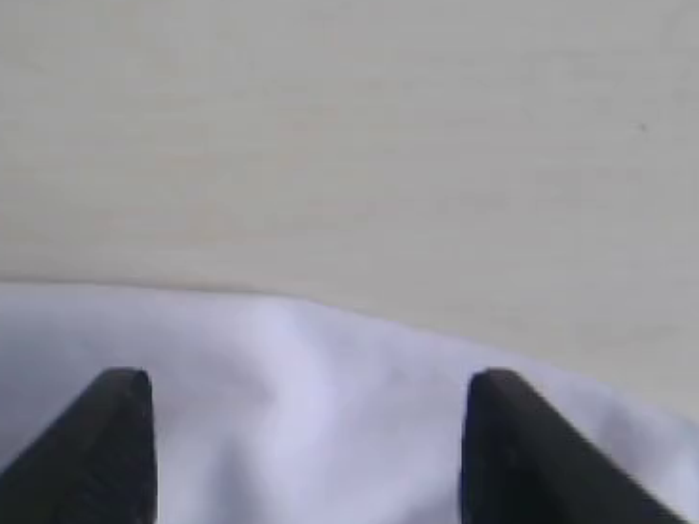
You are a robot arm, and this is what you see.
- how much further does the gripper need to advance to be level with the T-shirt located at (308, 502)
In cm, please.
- About 4.1 centimeters
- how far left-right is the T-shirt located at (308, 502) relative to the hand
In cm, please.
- 0.2 centimeters right
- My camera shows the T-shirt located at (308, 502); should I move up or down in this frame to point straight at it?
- Down
